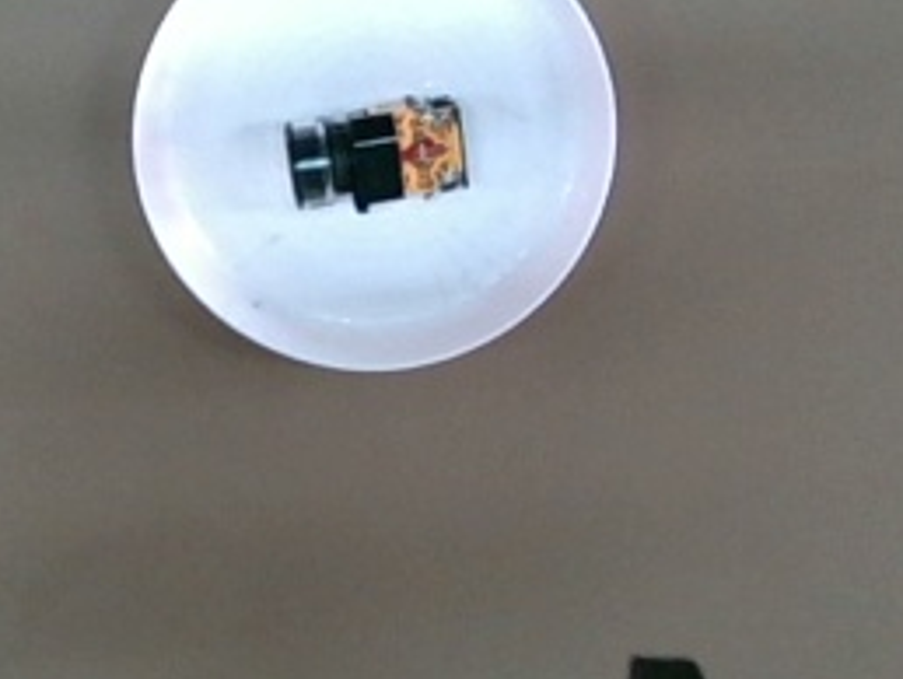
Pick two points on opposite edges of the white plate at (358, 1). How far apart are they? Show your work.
True span ≈ 18.3 cm
Opposite edges: (134, 133), (614, 133)
Apparent span = 614 - 134 = 480 px
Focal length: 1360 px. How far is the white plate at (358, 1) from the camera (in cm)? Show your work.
Distance from the camera = focal length * true span / apparent span = 1360 * 18.3 / 480 = 51.9 cm
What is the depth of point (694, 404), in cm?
56.3
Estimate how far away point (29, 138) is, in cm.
53.2
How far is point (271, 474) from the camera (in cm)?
56.6
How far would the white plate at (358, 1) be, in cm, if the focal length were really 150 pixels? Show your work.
Distance from the camera = focal length * true span / apparent span = 150 * 18.3 / 480 = 5.7 cm
